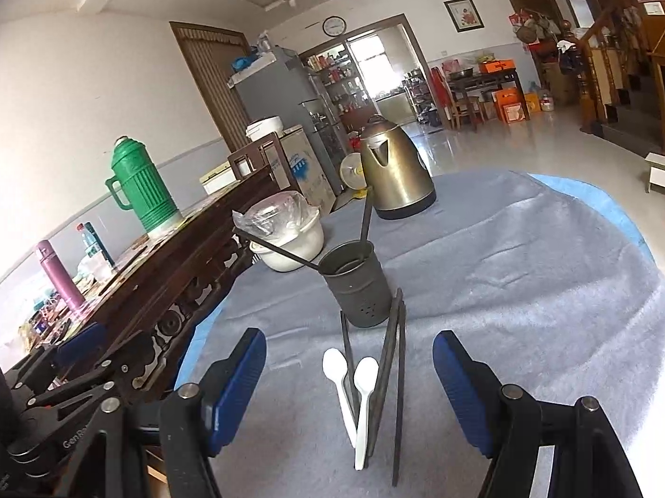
Does the dark grey utensil holder at column 371, row 308 measure less than 10cm from side to side? Format: JSON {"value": true}
I need the length of the dark grey utensil holder at column 371, row 308. Use centimeters. Round it. Format: JSON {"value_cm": 13}
nearer the camera? the white spoon at column 366, row 372 or the bronze kettle at column 400, row 180
Format: JSON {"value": "white spoon"}
What is the distance between the camera and the thin metal utensil at column 389, row 340 (centimeters)? Round it. Format: JSON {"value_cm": 36}
